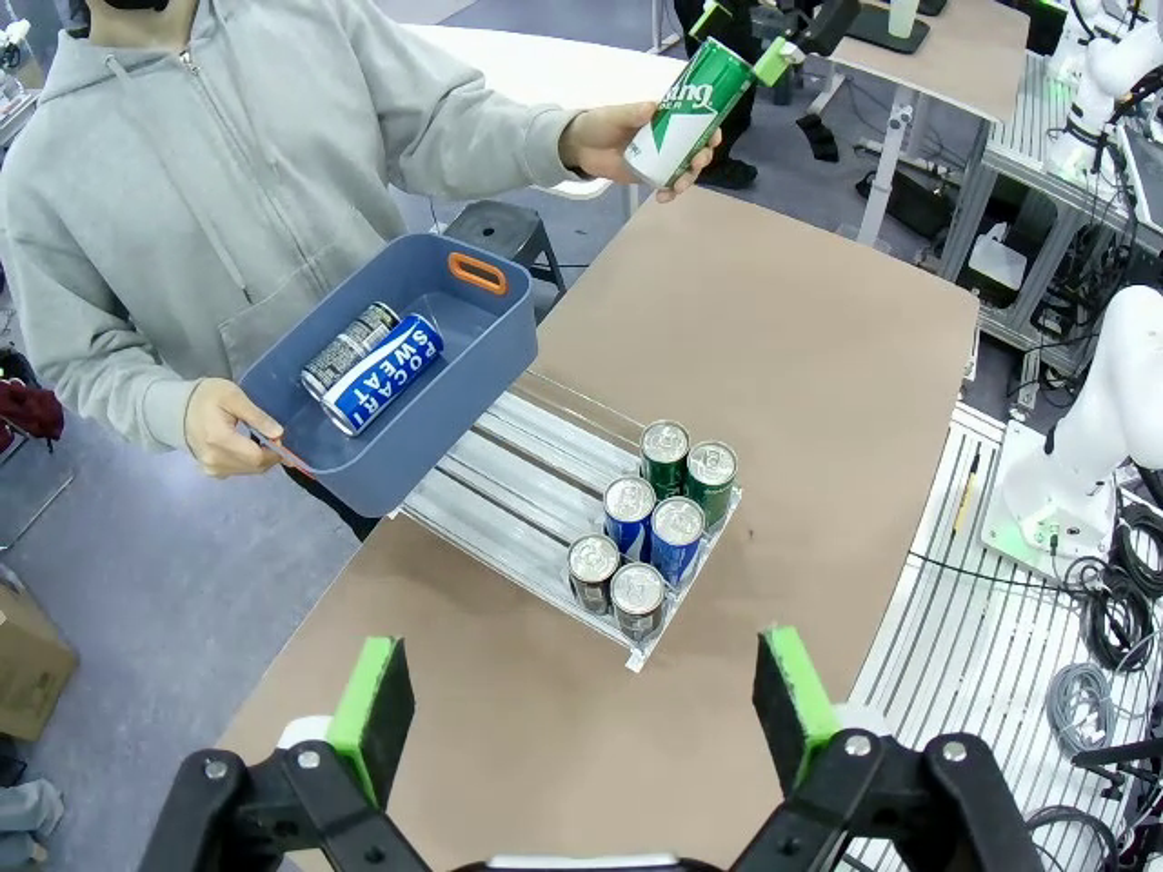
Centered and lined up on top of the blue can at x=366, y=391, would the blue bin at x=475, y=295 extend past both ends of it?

yes

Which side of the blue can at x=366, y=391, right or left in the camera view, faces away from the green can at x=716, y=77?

left

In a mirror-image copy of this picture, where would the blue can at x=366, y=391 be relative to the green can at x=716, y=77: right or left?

right

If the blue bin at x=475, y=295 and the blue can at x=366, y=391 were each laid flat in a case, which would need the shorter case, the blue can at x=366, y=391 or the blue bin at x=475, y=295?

the blue can

